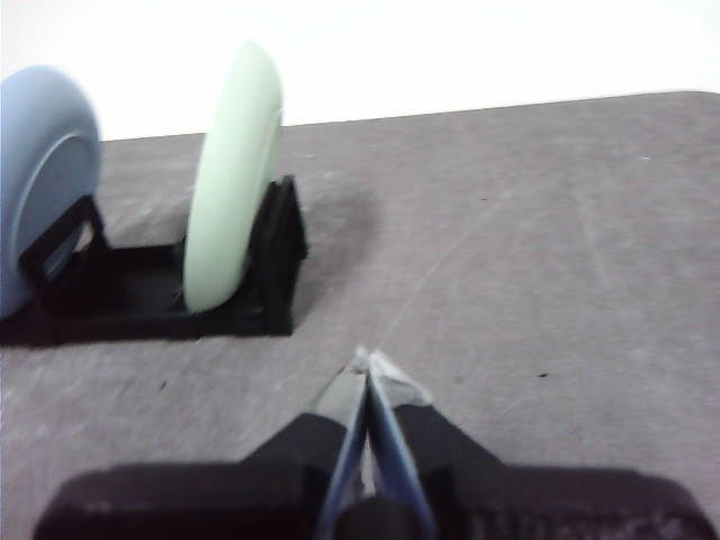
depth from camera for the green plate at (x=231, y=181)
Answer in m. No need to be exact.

0.29 meters.

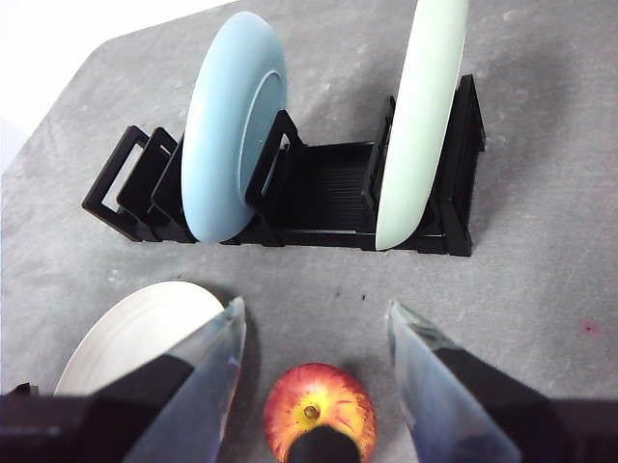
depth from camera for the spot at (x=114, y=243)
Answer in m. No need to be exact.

0.56 meters.

